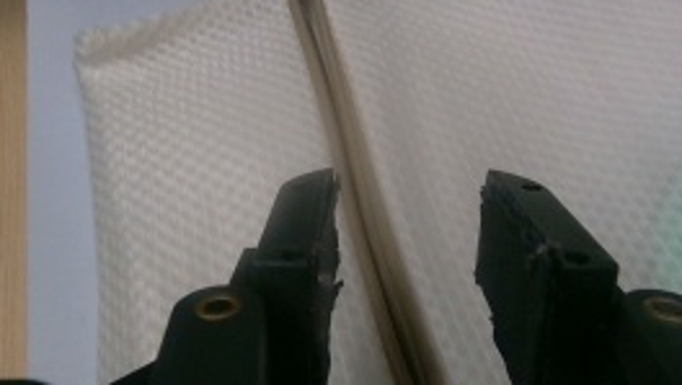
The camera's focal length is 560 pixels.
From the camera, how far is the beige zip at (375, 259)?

141 millimeters or so.

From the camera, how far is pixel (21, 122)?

197 millimeters or so.

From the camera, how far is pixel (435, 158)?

156 millimeters or so.

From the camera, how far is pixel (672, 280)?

135 millimeters or so.

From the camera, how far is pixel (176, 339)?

65 millimeters or so.

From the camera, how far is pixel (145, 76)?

174 millimeters or so.

